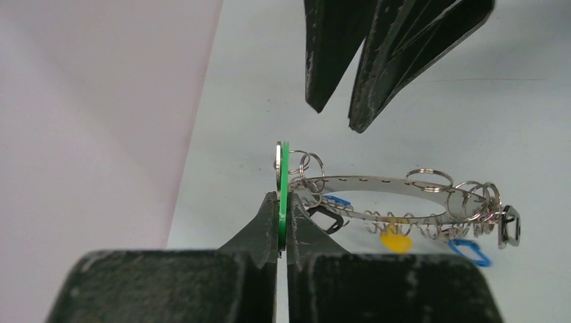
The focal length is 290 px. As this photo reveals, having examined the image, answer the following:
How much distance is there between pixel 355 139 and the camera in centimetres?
40.1

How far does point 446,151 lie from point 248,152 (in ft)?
1.078

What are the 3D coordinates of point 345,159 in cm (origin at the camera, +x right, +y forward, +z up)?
(8.0, 40.6, 0.3)

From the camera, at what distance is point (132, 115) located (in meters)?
0.579

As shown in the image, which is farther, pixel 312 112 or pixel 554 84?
pixel 312 112

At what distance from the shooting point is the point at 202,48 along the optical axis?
26.30 inches

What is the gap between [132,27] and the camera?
0.557 meters

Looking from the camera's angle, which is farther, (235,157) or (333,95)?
(235,157)

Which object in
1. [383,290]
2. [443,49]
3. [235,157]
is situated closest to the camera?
[383,290]

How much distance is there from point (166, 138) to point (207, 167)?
0.388 ft

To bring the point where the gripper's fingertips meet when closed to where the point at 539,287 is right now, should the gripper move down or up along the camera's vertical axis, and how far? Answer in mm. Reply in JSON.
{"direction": "down", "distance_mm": 95}

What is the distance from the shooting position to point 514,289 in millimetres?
269

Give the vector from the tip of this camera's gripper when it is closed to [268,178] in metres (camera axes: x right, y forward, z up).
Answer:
(-0.031, 0.345, -0.010)

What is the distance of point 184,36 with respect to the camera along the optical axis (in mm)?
634

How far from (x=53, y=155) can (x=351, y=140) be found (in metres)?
0.502

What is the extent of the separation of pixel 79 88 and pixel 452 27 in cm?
58.6

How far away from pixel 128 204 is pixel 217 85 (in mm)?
314

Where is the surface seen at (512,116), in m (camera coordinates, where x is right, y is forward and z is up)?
(0.228, 0.291, 0.046)

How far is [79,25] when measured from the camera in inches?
19.51

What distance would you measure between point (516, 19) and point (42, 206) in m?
0.726

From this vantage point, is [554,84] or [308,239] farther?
[554,84]

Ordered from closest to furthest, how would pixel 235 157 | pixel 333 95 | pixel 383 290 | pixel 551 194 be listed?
1. pixel 383 290
2. pixel 551 194
3. pixel 333 95
4. pixel 235 157

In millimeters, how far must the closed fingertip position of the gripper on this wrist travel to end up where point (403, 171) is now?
248

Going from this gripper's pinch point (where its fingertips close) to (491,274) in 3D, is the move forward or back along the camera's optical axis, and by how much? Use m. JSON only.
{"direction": "forward", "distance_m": 0.132}

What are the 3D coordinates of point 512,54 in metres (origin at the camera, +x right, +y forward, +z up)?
(0.235, 0.300, 0.112)

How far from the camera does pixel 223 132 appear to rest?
596mm

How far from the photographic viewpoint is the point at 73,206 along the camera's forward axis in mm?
526
